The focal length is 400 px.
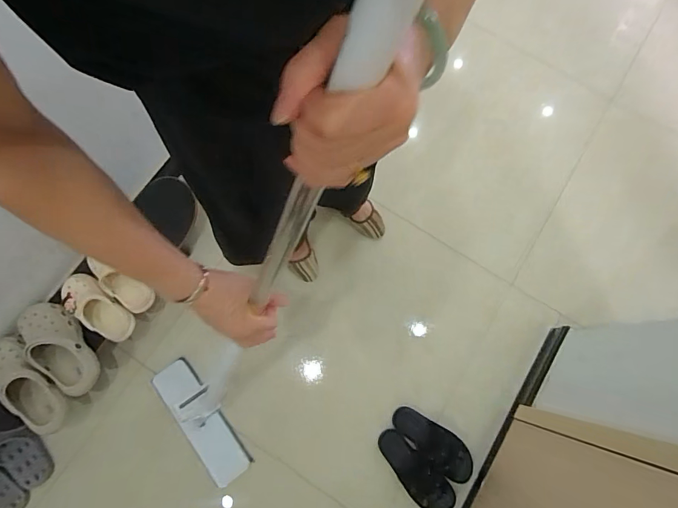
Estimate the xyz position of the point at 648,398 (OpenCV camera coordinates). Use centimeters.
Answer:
(71.8, 33.6, 90.6)

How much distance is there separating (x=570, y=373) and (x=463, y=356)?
0.287 metres

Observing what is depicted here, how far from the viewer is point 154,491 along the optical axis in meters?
1.044

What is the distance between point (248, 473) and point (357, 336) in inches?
19.46

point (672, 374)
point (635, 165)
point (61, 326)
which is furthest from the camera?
point (635, 165)

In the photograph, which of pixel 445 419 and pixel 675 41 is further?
pixel 675 41

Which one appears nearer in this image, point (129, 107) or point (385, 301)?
point (129, 107)

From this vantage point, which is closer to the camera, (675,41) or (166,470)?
(166,470)

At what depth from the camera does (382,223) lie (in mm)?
1247

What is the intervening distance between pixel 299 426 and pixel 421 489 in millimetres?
353

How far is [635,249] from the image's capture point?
1355 millimetres

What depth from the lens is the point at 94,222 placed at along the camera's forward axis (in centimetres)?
34.4

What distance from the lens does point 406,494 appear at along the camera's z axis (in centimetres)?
105.7

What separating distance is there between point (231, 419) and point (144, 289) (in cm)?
41.4

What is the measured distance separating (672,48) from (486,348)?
5.458 feet

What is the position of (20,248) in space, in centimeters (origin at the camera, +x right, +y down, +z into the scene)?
(-72.0, -1.2, 92.4)

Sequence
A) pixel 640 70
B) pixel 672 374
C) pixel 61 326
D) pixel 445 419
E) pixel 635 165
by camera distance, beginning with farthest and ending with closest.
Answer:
pixel 640 70 > pixel 635 165 > pixel 445 419 > pixel 61 326 > pixel 672 374

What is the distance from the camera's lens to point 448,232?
129.6 cm

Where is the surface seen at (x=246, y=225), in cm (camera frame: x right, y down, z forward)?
(-19.6, -6.1, 86.2)

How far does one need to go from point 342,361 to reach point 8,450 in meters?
0.885

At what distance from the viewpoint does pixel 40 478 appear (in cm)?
104.0

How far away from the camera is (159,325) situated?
3.887 feet

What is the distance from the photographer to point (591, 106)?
4.640 feet
